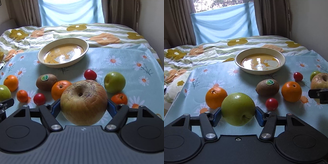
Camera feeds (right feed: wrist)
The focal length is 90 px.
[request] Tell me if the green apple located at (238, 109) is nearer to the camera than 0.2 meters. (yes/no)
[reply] yes
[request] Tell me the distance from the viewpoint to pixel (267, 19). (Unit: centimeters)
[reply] 127.2 centimeters
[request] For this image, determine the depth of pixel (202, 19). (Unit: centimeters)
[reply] 125.1 centimeters
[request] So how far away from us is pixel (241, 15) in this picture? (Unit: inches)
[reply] 51.9 inches
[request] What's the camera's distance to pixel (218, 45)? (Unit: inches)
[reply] 44.2 inches
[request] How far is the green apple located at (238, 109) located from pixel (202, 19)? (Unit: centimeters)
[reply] 175.8 centimeters
